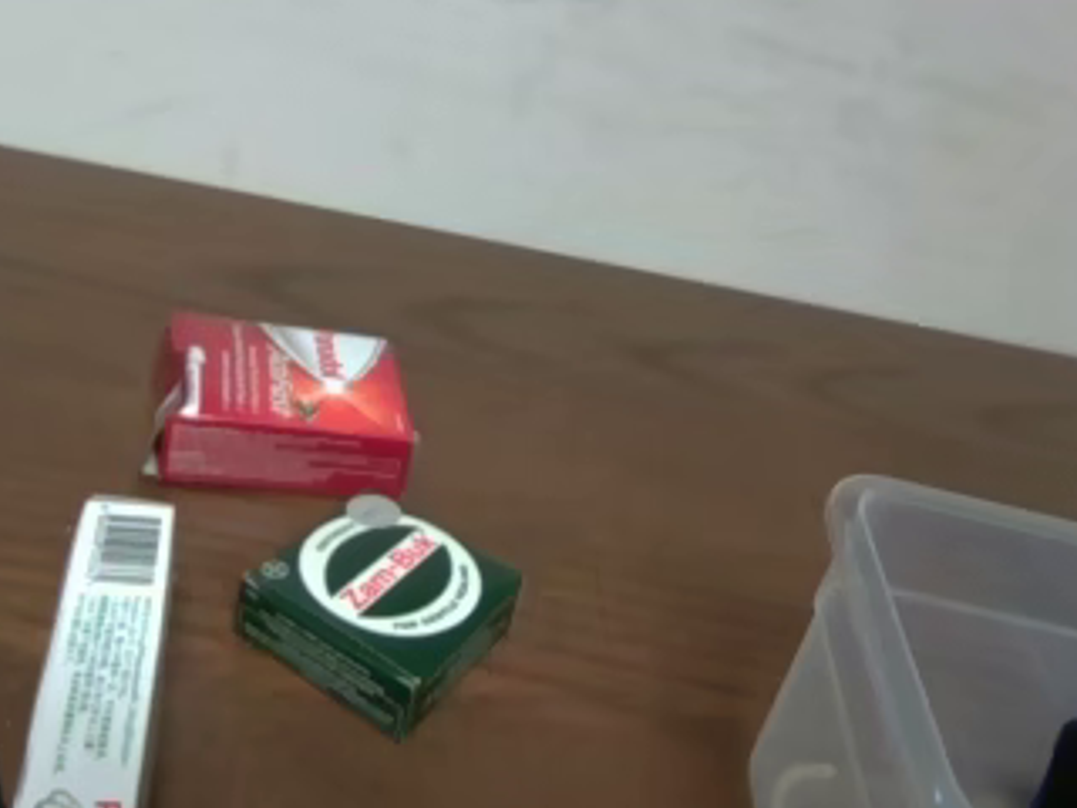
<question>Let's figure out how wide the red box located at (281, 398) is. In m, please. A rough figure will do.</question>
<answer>0.09 m</answer>
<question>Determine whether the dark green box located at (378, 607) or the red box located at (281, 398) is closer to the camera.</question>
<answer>the dark green box</answer>
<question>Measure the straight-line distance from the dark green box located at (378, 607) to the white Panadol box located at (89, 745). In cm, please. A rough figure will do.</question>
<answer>11 cm</answer>
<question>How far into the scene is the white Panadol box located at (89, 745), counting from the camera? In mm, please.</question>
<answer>226 mm</answer>
